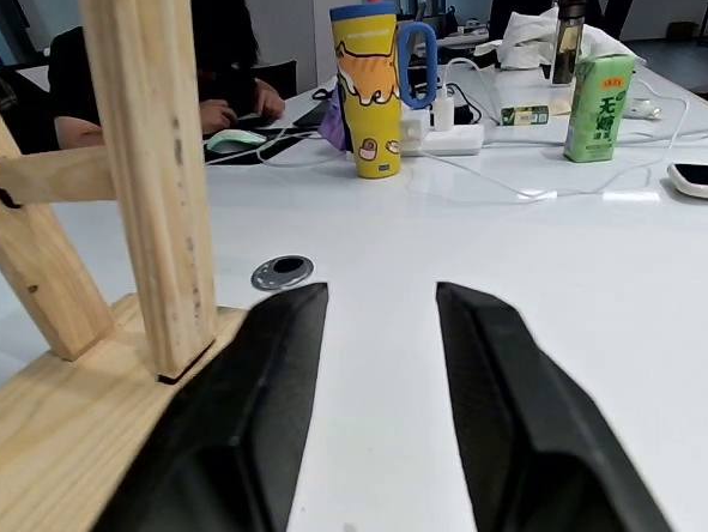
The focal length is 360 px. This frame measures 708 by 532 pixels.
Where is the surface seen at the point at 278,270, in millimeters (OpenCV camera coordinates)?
(-71, 4, 348)

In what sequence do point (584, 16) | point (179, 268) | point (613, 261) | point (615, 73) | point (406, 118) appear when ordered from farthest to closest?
point (584, 16)
point (406, 118)
point (615, 73)
point (613, 261)
point (179, 268)

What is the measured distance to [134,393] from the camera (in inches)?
8.29

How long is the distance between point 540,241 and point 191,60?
1.009 feet

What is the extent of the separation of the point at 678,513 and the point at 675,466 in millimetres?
23

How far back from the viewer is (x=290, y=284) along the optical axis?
0.327 m

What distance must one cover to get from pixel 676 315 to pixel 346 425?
0.757ft

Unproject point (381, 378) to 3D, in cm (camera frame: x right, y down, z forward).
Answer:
(1.7, 6.8, 21.6)

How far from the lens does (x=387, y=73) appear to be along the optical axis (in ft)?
1.564

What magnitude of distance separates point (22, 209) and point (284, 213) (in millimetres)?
283

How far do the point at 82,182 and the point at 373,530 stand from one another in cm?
20.4

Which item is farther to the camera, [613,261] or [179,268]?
[613,261]

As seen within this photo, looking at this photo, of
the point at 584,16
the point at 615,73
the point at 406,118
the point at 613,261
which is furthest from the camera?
the point at 584,16

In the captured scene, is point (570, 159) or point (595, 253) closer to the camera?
point (595, 253)

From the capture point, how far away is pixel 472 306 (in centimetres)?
7.3

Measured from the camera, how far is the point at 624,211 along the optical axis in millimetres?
365

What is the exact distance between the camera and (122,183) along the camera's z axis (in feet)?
0.530

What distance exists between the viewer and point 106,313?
10.26 inches

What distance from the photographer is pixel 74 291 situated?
9.41 inches

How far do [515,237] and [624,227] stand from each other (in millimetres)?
103

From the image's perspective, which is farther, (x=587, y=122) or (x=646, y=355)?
(x=587, y=122)

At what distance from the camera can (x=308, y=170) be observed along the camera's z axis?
620 mm

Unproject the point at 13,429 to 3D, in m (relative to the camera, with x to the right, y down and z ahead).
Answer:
(-0.186, 0.090, 0.201)
